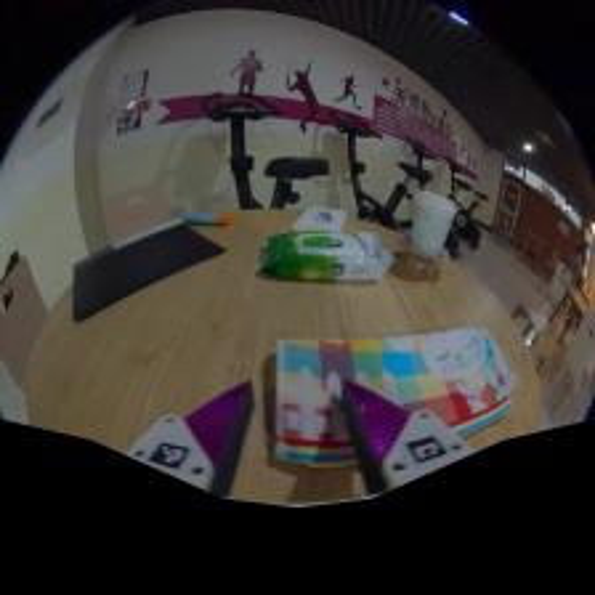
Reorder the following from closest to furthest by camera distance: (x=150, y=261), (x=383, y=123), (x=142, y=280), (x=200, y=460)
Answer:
(x=200, y=460), (x=142, y=280), (x=150, y=261), (x=383, y=123)

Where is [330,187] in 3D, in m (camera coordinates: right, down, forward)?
(0.350, -1.163, 2.268)

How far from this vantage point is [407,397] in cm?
18.4

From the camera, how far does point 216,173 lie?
161.4cm

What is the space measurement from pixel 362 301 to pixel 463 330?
0.156 m

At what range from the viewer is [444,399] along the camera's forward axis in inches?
7.01

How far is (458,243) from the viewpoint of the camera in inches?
96.12

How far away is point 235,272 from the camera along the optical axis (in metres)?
0.370

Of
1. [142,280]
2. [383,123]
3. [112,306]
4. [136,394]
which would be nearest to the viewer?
[136,394]

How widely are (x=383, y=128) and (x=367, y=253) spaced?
2794 mm

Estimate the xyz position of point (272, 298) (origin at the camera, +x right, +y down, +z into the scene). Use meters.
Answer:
(-0.035, 0.003, 0.318)

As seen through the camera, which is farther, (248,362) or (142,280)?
(142,280)

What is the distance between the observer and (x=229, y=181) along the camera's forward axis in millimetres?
1713

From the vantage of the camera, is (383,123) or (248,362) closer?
(248,362)

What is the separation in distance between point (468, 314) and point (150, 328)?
18.97 inches

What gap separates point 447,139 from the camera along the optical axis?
9.155ft

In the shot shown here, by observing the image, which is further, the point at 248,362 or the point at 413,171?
the point at 413,171

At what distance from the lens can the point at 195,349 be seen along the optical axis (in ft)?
0.765

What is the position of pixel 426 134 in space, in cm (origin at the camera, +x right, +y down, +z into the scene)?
(199.1, -251.5, 247.8)

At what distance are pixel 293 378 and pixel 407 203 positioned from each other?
368.9cm

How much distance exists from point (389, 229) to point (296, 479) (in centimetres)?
63.0

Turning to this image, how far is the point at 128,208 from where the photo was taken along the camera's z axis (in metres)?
0.853

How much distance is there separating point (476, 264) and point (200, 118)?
377.6 cm
